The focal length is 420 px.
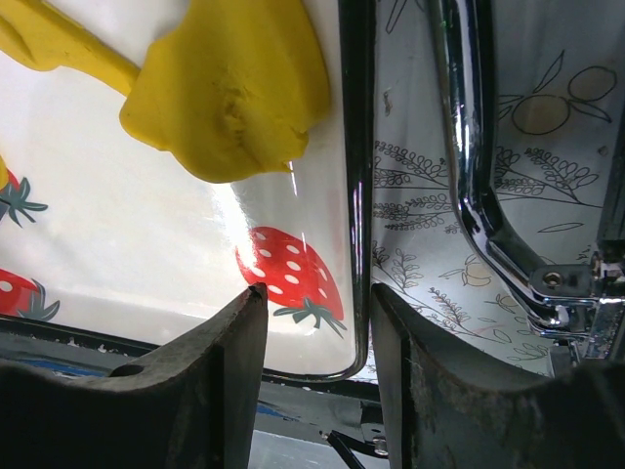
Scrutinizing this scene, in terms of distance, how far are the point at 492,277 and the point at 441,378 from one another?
85 mm

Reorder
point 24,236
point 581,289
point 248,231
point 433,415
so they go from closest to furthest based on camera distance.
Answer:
point 433,415
point 581,289
point 248,231
point 24,236

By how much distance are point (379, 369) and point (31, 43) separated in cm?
12.5

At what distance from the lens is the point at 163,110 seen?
9.7 centimetres

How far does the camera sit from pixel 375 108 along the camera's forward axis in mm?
102

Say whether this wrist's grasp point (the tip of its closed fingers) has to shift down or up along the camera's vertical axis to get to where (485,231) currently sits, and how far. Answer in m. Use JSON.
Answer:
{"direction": "up", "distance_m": 0.021}

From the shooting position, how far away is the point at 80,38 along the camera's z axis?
0.330ft

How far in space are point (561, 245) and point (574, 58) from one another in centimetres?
5.7

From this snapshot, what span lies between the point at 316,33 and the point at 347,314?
11.0 centimetres

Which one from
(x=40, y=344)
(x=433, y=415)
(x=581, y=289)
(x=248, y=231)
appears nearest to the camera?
(x=433, y=415)

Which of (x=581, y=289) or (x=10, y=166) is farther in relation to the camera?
(x=10, y=166)

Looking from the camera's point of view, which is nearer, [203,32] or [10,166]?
[203,32]

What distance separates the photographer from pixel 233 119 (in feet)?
0.326

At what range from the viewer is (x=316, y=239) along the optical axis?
140 mm

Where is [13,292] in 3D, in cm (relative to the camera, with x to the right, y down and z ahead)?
(-17.2, 3.3, 24.3)

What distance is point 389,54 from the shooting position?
0.300ft

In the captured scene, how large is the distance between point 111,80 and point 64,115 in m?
0.031

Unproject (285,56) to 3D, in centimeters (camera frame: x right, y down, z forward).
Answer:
(-0.5, -3.4, 8.1)

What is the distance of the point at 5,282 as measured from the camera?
23.9 centimetres

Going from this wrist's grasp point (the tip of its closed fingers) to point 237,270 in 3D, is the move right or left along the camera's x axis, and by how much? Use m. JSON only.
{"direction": "left", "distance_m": 0.032}

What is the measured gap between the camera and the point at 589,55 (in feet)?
0.267

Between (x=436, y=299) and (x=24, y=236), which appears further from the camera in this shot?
(x=24, y=236)

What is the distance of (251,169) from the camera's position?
0.106 m

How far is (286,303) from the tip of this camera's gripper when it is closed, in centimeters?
3.5

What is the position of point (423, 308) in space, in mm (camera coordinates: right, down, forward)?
(43, 29, 164)

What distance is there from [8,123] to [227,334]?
10.5 cm

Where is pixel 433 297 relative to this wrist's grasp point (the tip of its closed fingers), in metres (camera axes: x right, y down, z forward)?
(0.043, 0.004, 0.008)
